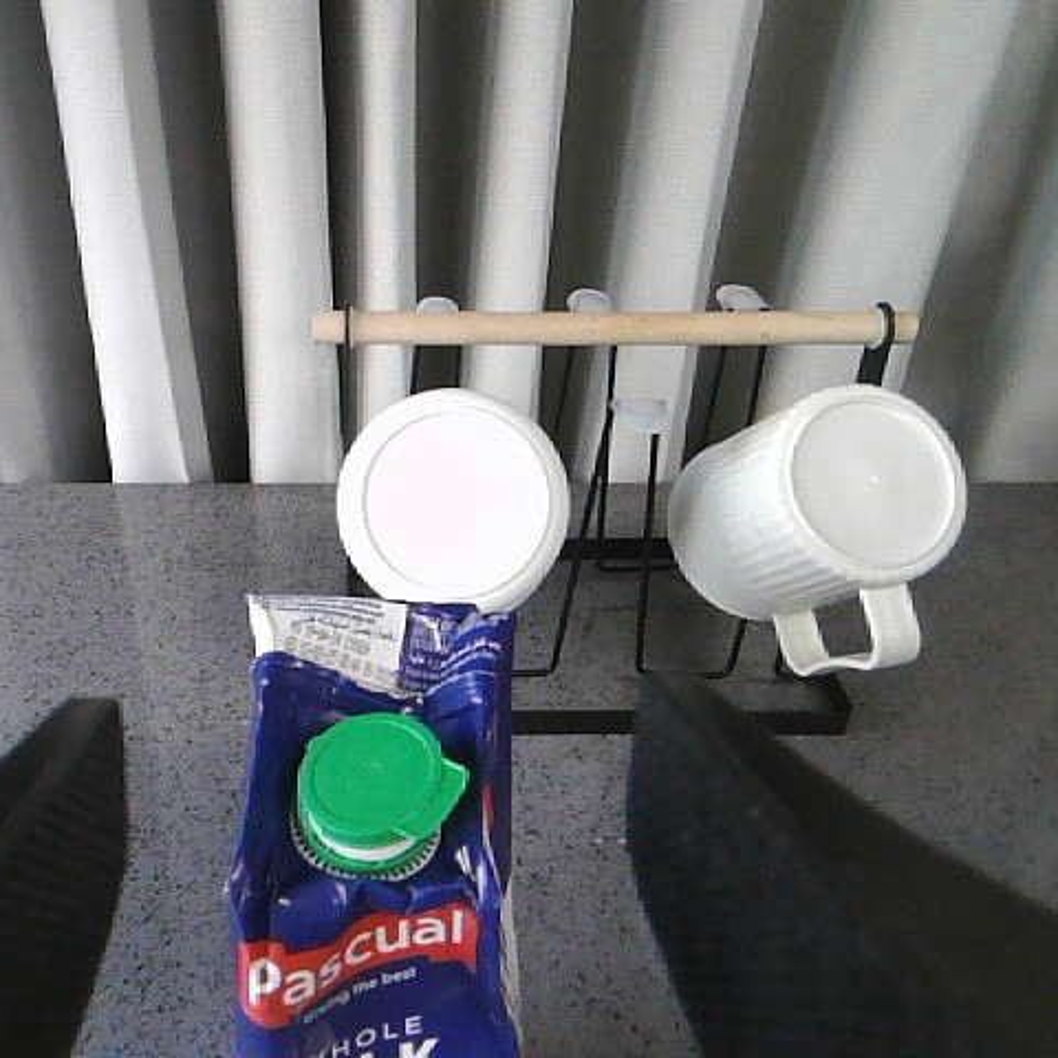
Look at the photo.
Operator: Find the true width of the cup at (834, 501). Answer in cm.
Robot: 10.7 cm
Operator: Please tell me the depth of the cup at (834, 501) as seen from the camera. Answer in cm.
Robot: 39.2 cm
